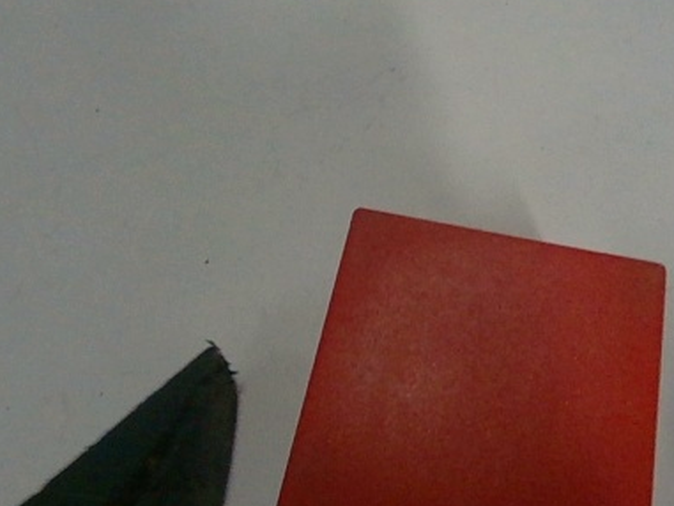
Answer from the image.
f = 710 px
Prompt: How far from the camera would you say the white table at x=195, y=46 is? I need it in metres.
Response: 0.141

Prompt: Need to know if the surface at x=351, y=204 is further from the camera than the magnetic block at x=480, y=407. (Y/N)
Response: Y.

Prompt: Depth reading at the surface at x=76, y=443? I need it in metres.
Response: 0.114

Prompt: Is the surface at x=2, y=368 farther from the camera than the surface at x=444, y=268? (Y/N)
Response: Y.

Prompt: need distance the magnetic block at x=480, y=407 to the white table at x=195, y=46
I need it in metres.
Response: 0.095

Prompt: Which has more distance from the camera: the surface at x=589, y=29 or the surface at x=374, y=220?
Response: surface at x=589, y=29

